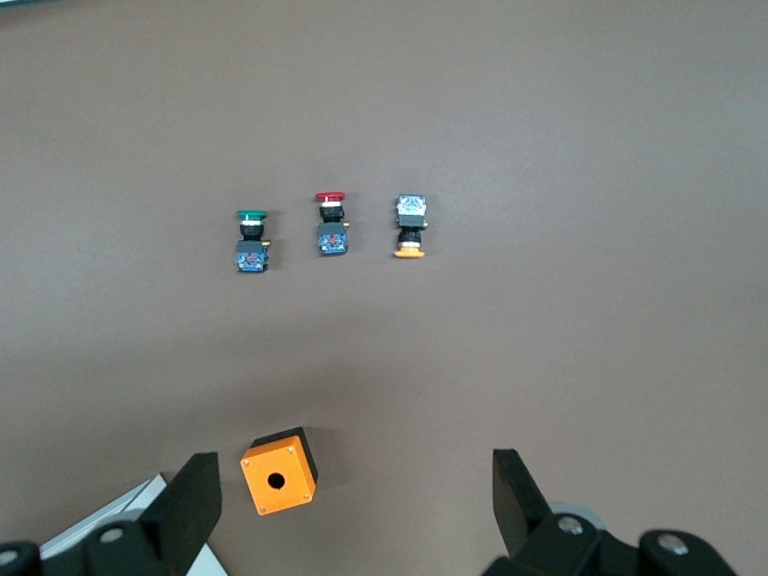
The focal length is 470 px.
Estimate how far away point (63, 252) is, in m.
0.611
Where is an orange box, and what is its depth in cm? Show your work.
Location: (279, 465)
Opposite edges: (268, 435), (291, 506)
Apparent size = √((291 - 268)² + (506 - 435)²) = 75 px
Physical size ≈ 9.6 cm
Distance = focal length × physical size / apparent size = 470 × 9.6 / 75 = 60.2 cm
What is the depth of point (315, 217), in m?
0.608
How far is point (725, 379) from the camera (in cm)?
63.2
